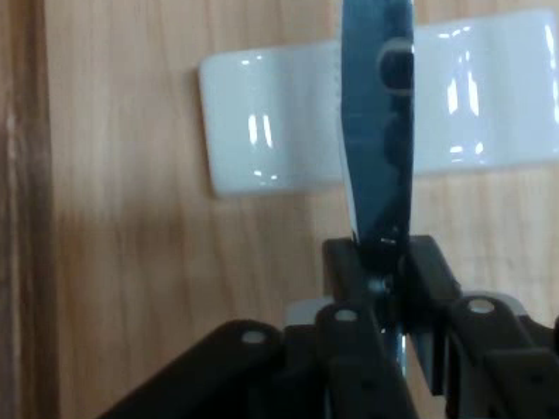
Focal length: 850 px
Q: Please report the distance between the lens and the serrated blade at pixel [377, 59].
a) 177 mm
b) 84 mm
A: a)
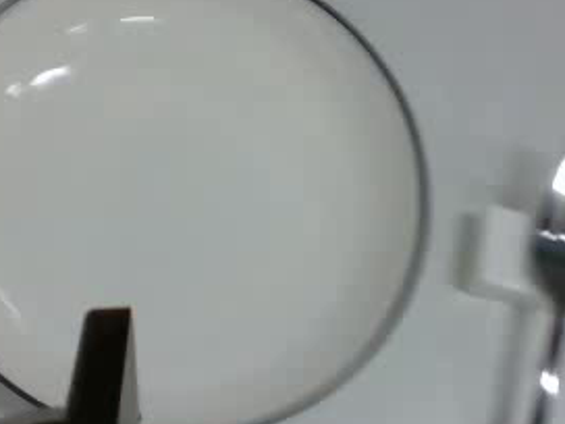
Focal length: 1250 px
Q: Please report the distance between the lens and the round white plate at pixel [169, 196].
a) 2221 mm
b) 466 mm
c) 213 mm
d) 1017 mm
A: b)
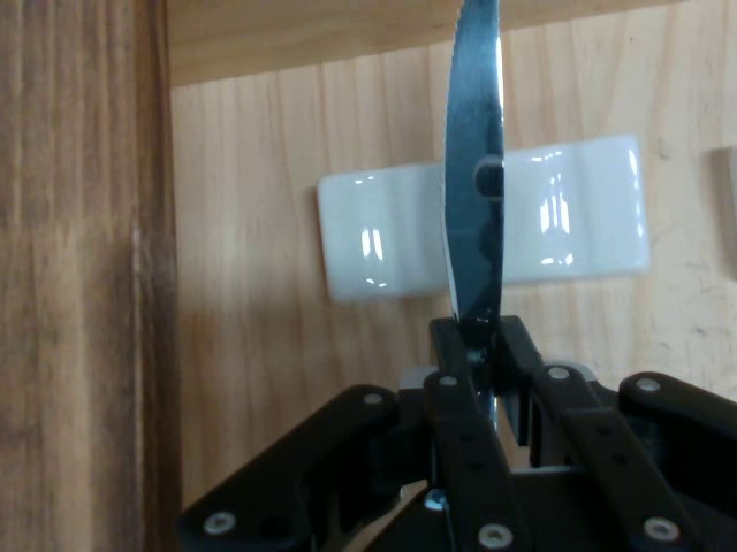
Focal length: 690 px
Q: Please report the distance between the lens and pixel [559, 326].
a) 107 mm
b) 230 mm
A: b)
